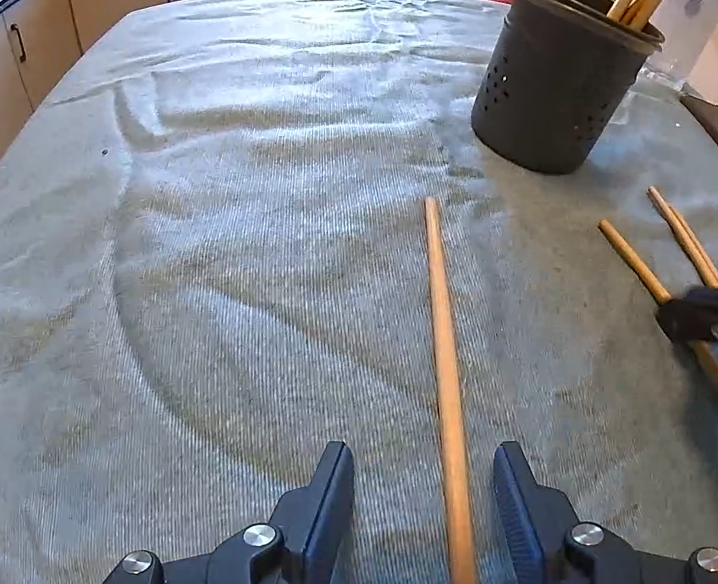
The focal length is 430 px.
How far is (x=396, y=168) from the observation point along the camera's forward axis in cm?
20.5

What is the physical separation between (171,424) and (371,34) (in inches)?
12.71

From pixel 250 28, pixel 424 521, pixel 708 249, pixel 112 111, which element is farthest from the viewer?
pixel 250 28

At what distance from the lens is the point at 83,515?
0.351ft

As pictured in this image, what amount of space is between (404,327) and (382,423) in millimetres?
37

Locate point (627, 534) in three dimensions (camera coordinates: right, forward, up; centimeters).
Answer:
(9.3, 11.0, -8.5)

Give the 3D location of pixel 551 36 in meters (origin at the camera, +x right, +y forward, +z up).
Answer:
(0.082, 0.155, 0.121)

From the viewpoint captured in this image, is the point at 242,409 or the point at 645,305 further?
the point at 645,305

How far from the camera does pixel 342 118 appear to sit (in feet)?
0.754

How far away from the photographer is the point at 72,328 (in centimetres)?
14.7

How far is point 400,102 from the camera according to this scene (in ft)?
0.801

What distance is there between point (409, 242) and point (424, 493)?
10.1 cm

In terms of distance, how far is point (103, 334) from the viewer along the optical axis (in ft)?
0.479

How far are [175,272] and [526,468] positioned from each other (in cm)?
14.7

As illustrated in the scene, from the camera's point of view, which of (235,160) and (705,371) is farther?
(235,160)

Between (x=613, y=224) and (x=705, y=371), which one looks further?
(x=613, y=224)

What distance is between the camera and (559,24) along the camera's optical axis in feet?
0.486

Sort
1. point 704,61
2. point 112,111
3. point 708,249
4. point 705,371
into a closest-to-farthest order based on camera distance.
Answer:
1. point 705,371
2. point 708,249
3. point 112,111
4. point 704,61

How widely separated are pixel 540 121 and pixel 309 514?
20.2 cm

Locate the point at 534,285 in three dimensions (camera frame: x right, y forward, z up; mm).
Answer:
(74, 169, 4)

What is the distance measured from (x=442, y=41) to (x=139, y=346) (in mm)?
324

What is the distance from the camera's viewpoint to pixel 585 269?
0.177 m

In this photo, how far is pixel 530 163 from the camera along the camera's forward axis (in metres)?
0.212
